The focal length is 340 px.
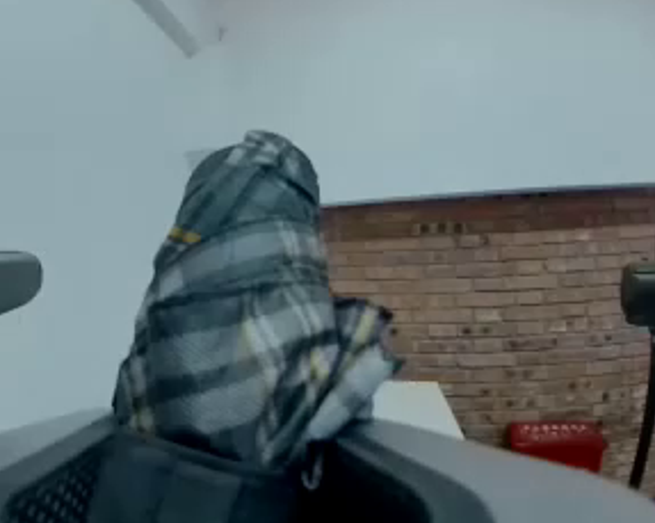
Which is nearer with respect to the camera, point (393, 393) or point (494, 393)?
point (393, 393)

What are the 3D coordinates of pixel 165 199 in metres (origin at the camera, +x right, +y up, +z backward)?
(-0.570, 0.223, -1.125)

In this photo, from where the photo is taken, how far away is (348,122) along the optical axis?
4.653ft

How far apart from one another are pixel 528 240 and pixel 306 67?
120.3 cm

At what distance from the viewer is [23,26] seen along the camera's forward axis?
48.8 cm

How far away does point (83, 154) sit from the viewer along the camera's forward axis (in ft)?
2.352

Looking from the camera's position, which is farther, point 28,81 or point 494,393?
point 494,393

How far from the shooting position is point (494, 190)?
4.413 ft

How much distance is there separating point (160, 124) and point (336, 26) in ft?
3.170

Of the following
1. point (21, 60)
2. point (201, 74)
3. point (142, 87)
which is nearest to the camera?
point (21, 60)

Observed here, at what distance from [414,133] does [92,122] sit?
3.868 feet

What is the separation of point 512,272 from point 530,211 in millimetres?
267

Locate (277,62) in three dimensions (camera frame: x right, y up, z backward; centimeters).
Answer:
(-19.0, 93.2, -147.9)

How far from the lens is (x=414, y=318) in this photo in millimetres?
1487

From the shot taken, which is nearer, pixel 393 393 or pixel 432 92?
pixel 393 393

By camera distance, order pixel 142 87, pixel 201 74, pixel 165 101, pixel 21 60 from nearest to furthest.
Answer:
pixel 21 60 < pixel 142 87 < pixel 165 101 < pixel 201 74

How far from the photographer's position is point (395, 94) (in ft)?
4.604

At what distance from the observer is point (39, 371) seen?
1.854 feet

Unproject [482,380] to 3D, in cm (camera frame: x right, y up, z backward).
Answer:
(65.1, -47.8, -143.1)

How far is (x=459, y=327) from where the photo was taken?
57.53 inches

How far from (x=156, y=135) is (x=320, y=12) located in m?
1.048

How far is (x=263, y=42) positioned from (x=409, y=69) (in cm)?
70.6

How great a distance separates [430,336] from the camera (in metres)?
1.473
